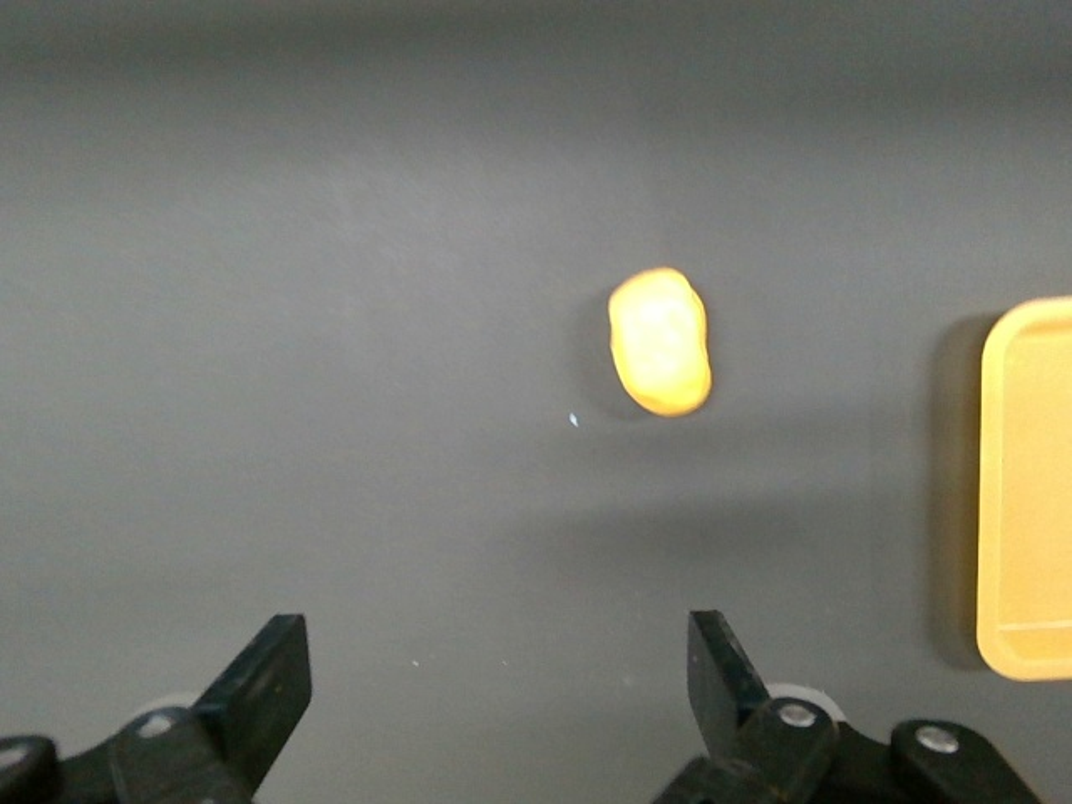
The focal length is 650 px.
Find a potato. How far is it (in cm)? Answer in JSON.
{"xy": [659, 342], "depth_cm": 40.1}
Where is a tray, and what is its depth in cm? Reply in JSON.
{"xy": [1024, 486], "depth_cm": 45.0}
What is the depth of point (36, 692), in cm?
49.5
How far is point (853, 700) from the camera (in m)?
0.48
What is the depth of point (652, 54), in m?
0.42
